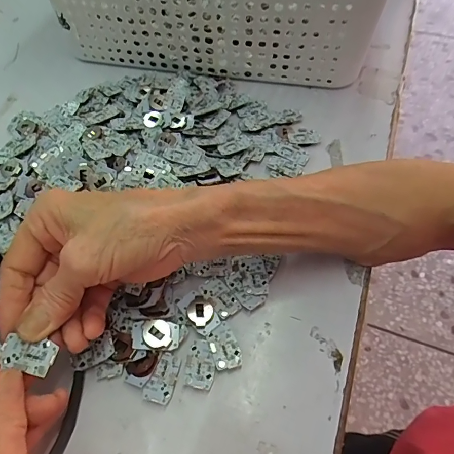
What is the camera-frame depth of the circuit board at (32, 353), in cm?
20.6
